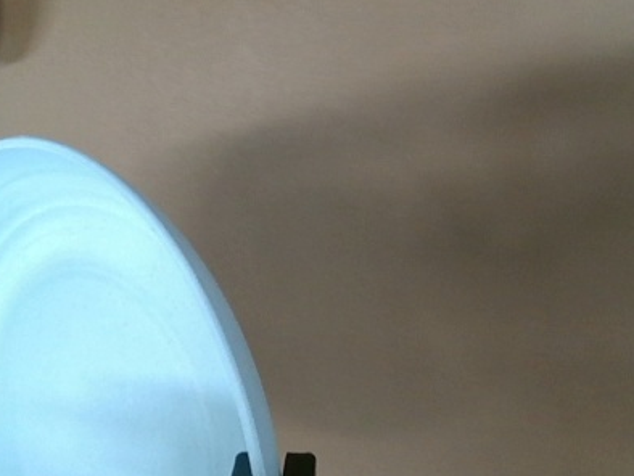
From where the camera is, is the surface at (13, 256) the more distant one compared to the surface at (628, 166)? True or false?
=> False
Estimate the distance between the camera and the surface at (436, 283). In millimeters, please.
=> 356 mm
How far away does the surface at (184, 102) sit from the point where this was shot? In millimeters, please.
=> 411 mm
At what distance from the camera does the surface at (193, 306) appear? In millimeters, please.
=> 182 mm
Give me the range from the camera to the surface at (15, 196). In millimeters, please.
=> 200 mm
What distance is the surface at (412, 373) from the camera at? In millimeters, please.
=> 381 mm
